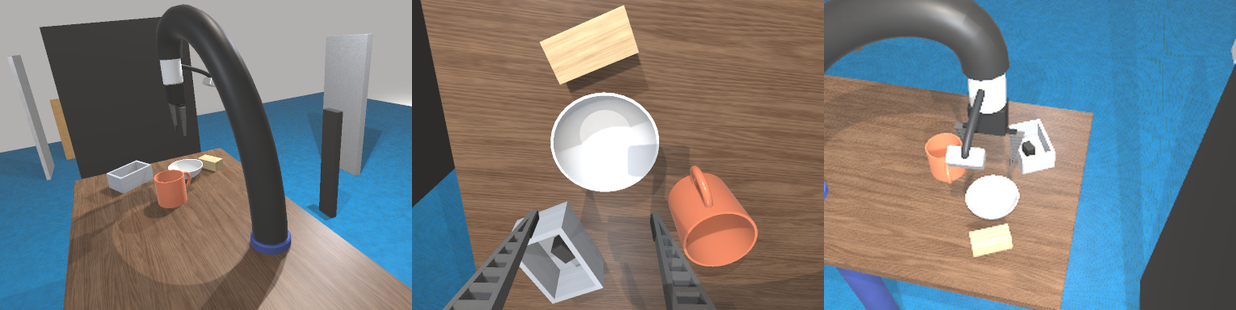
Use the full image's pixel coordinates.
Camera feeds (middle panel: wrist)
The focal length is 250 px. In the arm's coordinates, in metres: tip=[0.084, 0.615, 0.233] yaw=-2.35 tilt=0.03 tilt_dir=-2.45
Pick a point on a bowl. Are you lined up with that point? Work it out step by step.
Bowl: at (604, 142)
Where the gripper would land: (600, 134)
Offset right in the picture ~ 0.005 m
Offset up in the picture ~ -0.011 m
Picture right, in the arm's axes = (cos(yaw), sin(yaw)) = (cos(-2.35), sin(-2.35)) = (-0.703, -0.711)
Picture up, in the arm's axes = (-sin(yaw), cos(yaw)) = (0.711, -0.703)
Move = offset right * picture right + offset up * picture up = 0.005 * (-0.703, -0.711) + (-0.011) * (0.711, -0.703) = (-0.011, 0.004) m
New position = tip + move = (0.084, 0.615) + (-0.011, 0.004) = (0.073, 0.619) m
Distance to move = sqrt((-0.011)**2 + 0.004**2) = 0.012 m
Lined up (within 0.02 m)? 0.012 < 0.02, so yes
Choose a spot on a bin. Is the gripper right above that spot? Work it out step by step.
Bin: at (553, 270)
Where the gripper would land: (600, 134)
Offset right in the picture ~ -0.073 m
Offset up in the picture ~ -0.229 m
Picture right, in the arm's axes = (cos(yaw), sin(yaw)) = (cos(-2.35), sin(-2.35)) = (-0.703, -0.711)
Picture up, in the arm's axes = (-sin(yaw), cos(yaw)) = (0.711, -0.703)
Move = offset right * picture right + offset up * picture up = -0.073 * (-0.703, -0.711) + (-0.229) * (0.711, -0.703) = (-0.111, 0.213) m
New position = tip + move = (0.084, 0.615) + (-0.111, 0.213) = (-0.027, 0.828) m
Distance to move = sqrt((-0.111)**2 + 0.213**2) = 0.240 m
Lined up (within 0.02 m)? 0.240 >= 0.02, so no
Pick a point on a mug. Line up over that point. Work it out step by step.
Mug: at (713, 232)
Where the gripper would land: (600, 134)
Offset right in the picture ~ 0.162 m
Offset up in the picture ~ -0.134 m
Picture right, in the arm's axes = (cos(yaw), sin(yaw)) = (cos(-2.35), sin(-2.35)) = (-0.703, -0.711)
Picture up, in the arm's axes = (-sin(yaw), cos(yaw)) = (0.711, -0.703)
Move = offset right * picture right + offset up * picture up = 0.162 * (-0.703, -0.711) + (-0.134) * (0.711, -0.703) = (-0.209, -0.021) m
New position = tip + move = (0.084, 0.615) + (-0.209, -0.021) = (-0.125, 0.594) m
Distance to move = sqrt((-0.209)**2 + (-0.021)**2) = 0.210 m
Lined up already (within 0.02 m)? 0.210 >= 0.02, so no
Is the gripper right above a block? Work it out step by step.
Block: at (591, 45)
Where the gripper would land: (600, 134)
Offset right in the picture ~ -0.009 m
Offset up in the picture ~ 0.102 m
Picture right, in the arm's axes = (cos(yaw), sin(yaw)) = (cos(-2.35), sin(-2.35)) = (-0.703, -0.711)
Picture up, in the arm's axes = (-sin(yaw), cos(yaw)) = (0.711, -0.703)
Move = offset right * picture right + offset up * picture up = -0.009 * (-0.703, -0.711) + 0.102 * (0.711, -0.703) = (0.079, -0.065) m
New position = tip + move = (0.084, 0.615) + (0.079, -0.065) = (0.163, 0.550) m
Distance to move = sqrt(0.079**2 + (-0.065)**2) = 0.102 m
Lined up (within 0.02 m)? 0.102 >= 0.02, so no
